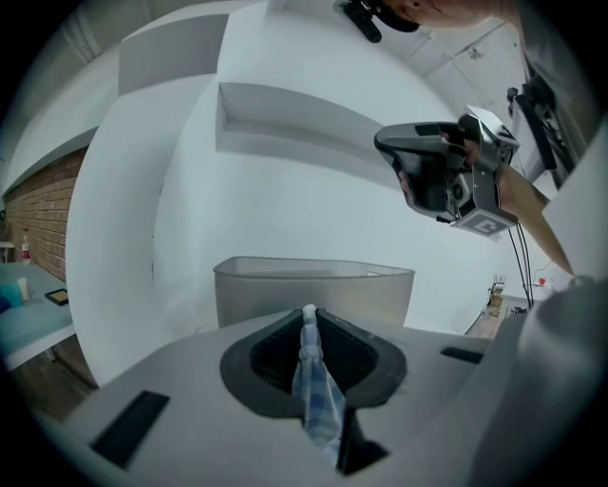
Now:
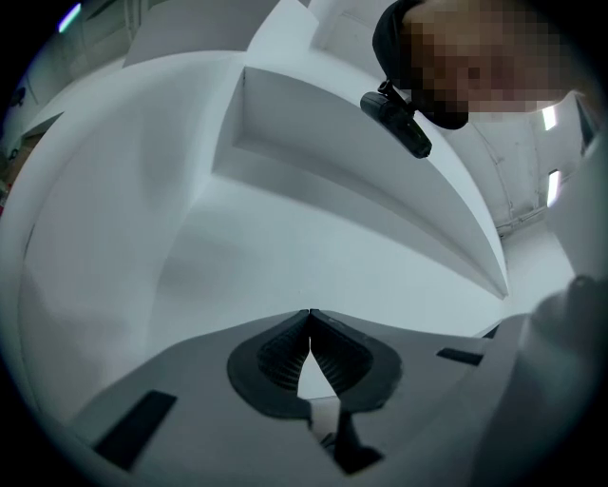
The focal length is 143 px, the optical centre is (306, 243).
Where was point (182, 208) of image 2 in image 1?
[206, 172]
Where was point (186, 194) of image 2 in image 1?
[207, 164]
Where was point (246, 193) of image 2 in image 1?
[238, 157]
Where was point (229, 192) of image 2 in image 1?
[229, 159]
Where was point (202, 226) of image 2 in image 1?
[219, 179]
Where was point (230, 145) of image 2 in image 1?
[222, 130]
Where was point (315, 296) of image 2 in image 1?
[286, 205]
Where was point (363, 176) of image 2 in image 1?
[313, 130]
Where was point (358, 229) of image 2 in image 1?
[311, 166]
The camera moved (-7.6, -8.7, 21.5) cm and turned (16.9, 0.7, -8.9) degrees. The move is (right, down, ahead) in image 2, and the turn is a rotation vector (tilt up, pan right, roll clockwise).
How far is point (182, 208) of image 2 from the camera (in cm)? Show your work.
Same point in image 1: (206, 172)
Lens distortion: too large to triangulate
Depth by eye ≈ 18.3 cm
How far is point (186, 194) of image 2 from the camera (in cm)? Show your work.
Same point in image 1: (207, 164)
Lens distortion: too large to triangulate
Depth by eye ≈ 18.2 cm
